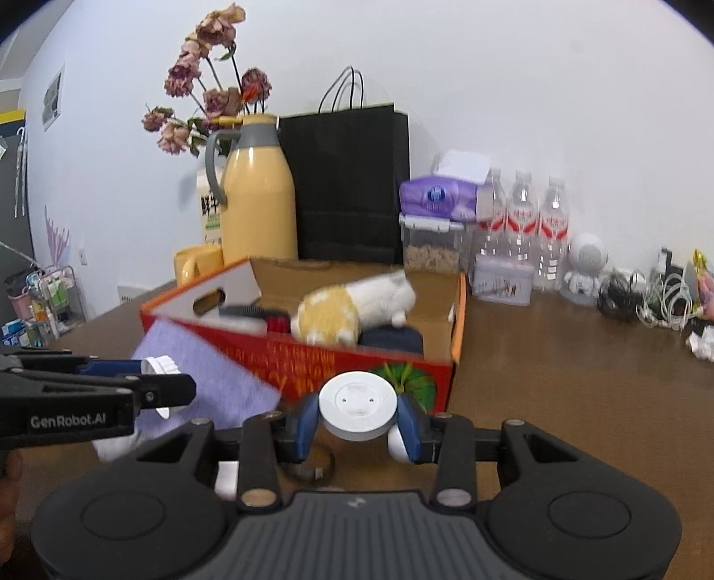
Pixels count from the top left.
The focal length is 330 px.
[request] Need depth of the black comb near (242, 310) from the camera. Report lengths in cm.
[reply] Depth: 36.4 cm.
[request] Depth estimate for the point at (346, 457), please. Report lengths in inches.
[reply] 9.1 in.
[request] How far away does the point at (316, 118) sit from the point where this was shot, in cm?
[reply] Its depth is about 54.3 cm.
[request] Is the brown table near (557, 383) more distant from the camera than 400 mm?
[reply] no
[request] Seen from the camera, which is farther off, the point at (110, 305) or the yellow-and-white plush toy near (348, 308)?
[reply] The point at (110, 305) is farther.
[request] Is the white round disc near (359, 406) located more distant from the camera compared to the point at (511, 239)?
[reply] no
